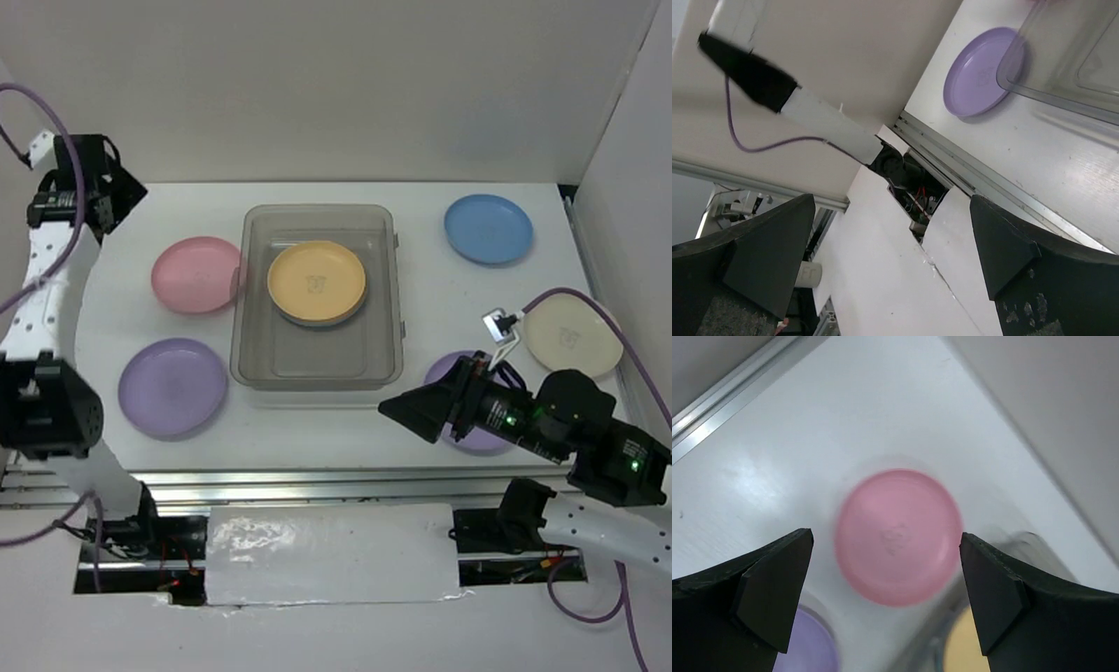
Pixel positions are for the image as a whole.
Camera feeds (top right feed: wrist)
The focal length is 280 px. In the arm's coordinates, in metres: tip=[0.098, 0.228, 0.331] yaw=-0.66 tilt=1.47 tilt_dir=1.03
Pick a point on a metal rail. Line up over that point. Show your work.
Metal rail: pixel (979, 189)
Where the gripper would land: (1116, 269)
Offset right in the image ≈ -0.168 m
Offset up in the image ≈ 0.167 m
Image right, in the arm's axes = (cos(yaw), sin(yaw)) = (cos(-0.66), sin(-0.66)) = (0.790, -0.613)
Image up, in the arm's axes = (-sin(yaw), cos(yaw)) = (0.613, 0.790)
Move = offset right × image right + offset up × image up = -0.168 × (0.790, -0.613) + 0.167 × (0.613, 0.790) = (-0.030, 0.235) m
Goal = tip + move = (0.098, 0.228) + (-0.030, 0.235) = (0.068, 0.463) m
Distance to move = √((-0.030)² + 0.235²) = 0.237 m
Lined up already (within 0.02 m)? 0.237 ≥ 0.02, so no
